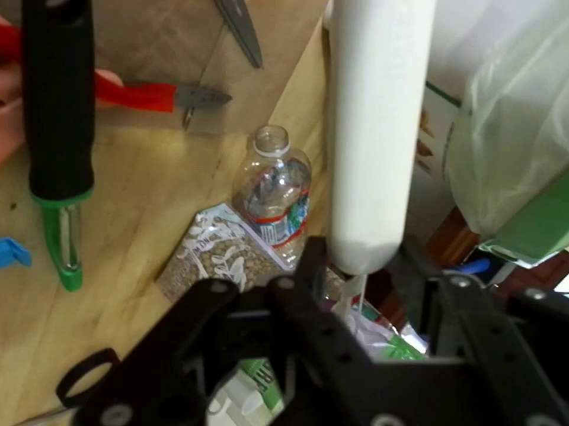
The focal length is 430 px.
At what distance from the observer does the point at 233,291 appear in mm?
120

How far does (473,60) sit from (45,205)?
0.793ft

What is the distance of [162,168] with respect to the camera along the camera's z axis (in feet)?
0.974

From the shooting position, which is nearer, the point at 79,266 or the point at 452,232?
the point at 79,266

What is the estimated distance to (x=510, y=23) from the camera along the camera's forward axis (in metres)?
0.237

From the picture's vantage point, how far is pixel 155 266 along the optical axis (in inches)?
14.58

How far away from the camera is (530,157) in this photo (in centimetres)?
22.8

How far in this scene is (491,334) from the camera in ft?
0.316

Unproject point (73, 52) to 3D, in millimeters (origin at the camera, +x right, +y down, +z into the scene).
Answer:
(-84, -64, 171)

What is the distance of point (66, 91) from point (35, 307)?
0.181 meters

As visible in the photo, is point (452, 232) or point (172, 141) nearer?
point (172, 141)

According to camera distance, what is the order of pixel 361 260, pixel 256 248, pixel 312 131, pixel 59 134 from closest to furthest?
1. pixel 361 260
2. pixel 59 134
3. pixel 256 248
4. pixel 312 131

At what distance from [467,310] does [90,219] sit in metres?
0.241

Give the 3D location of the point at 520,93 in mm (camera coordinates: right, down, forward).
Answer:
(121, -61, 226)

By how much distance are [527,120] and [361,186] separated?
0.133 metres

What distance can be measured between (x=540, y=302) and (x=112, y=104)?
0.655ft

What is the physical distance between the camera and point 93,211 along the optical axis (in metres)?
0.275

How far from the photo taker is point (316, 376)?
8.3 cm

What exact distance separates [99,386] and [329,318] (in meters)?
0.051

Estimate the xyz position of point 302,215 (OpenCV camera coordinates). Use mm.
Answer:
(16, 2, 395)

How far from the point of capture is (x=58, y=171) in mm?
204

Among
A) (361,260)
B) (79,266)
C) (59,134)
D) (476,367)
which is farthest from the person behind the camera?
(79,266)

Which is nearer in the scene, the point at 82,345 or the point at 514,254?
the point at 514,254
